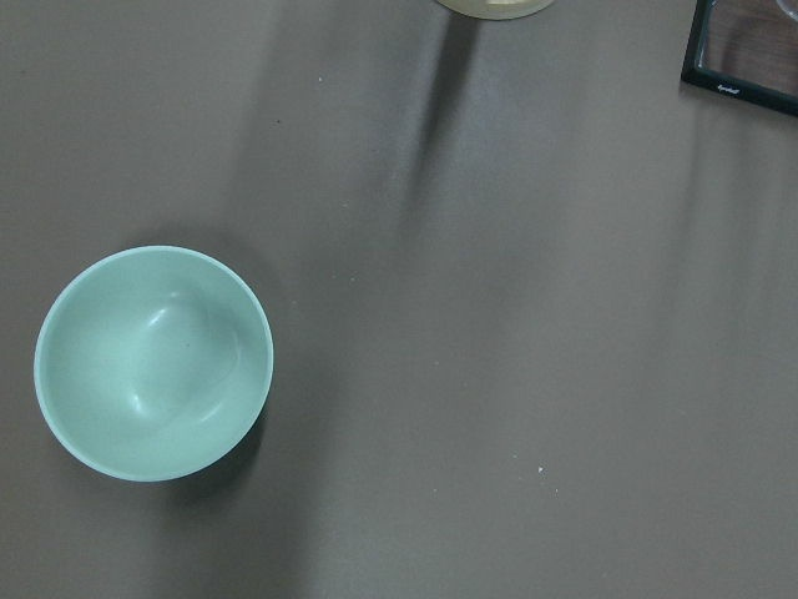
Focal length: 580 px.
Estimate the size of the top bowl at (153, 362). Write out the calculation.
Real size ≈ 13.5 cm
Edge pixels: (67, 449), (238, 278)
Size in the image = √((238 − 67)² + (449 − 278)²) = 242 px
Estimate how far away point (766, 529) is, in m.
0.40
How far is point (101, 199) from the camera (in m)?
0.40
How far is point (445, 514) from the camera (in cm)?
38.7
